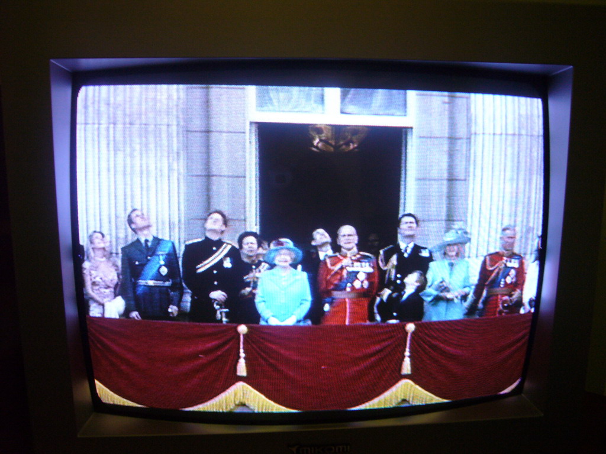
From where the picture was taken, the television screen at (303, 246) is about 0.287m away.
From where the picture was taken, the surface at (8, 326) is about 0.337m away.
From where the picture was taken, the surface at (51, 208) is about 0.270m away.
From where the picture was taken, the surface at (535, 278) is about 0.305m away.
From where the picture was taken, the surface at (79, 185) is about 0.285m away.
